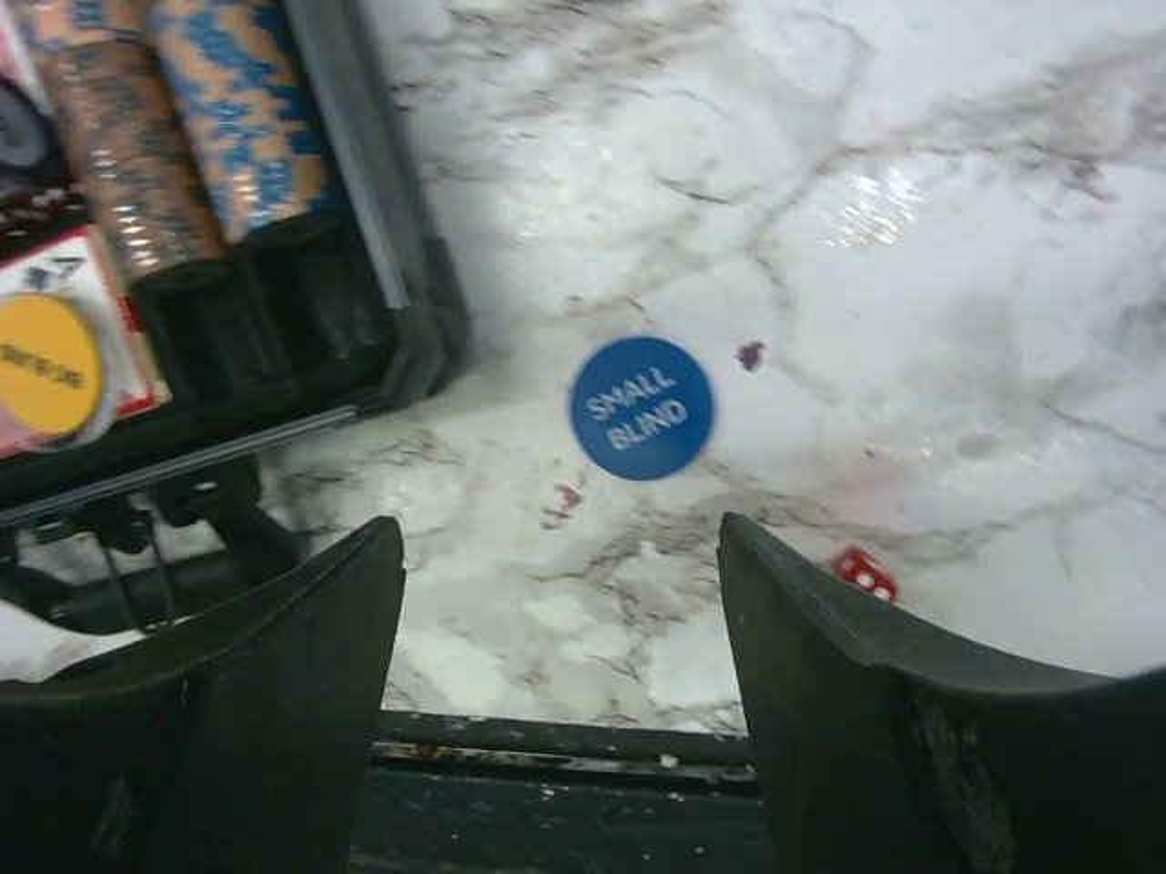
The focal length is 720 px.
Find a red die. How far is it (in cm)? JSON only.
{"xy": [857, 565], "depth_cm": 23.7}
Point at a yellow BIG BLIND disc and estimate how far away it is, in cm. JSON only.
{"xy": [50, 350], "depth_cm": 24.1}
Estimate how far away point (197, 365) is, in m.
0.254
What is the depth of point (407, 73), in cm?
23.4
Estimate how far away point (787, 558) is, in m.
0.116
